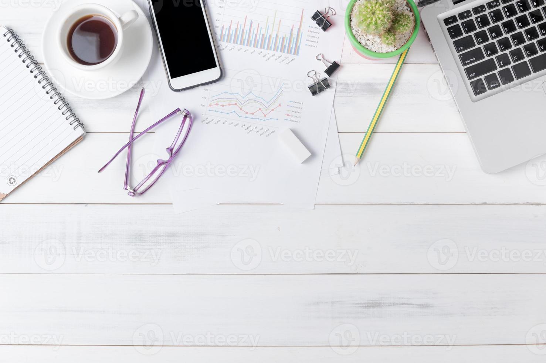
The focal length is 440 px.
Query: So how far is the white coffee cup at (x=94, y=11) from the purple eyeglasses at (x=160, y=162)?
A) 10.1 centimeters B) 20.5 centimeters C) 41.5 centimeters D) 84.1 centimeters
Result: B
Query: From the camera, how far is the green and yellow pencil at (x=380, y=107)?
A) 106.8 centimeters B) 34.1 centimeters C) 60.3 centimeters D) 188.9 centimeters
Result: C
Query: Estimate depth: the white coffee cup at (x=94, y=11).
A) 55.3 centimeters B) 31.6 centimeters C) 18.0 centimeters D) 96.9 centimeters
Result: A
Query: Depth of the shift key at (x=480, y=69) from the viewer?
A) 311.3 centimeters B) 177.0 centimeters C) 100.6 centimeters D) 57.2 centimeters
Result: D
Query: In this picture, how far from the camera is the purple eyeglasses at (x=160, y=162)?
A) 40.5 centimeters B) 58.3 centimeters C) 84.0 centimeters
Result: B
